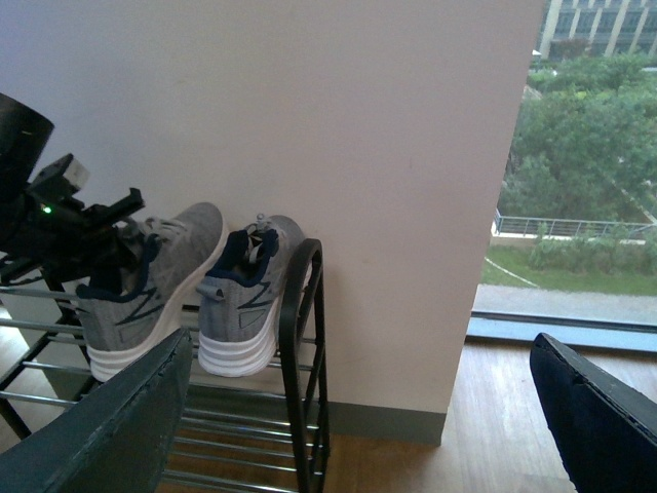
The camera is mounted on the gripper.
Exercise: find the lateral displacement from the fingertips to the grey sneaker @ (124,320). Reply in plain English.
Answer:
Approximately 0.208 metres to the left.
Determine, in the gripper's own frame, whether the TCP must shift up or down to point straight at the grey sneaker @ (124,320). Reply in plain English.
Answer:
It's down in the gripper's frame.
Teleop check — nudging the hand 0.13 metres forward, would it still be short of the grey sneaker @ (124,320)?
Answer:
yes
